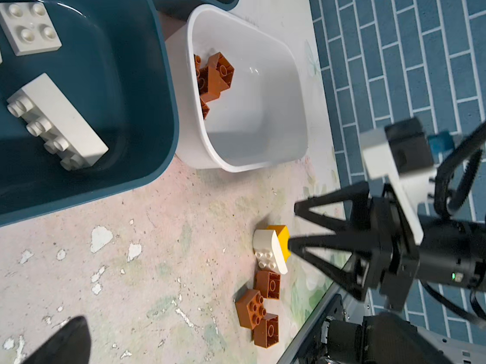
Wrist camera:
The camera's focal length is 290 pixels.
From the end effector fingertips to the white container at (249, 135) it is 14.1 inches.
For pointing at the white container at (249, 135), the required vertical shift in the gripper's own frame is down.
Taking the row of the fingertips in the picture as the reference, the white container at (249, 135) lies above it.
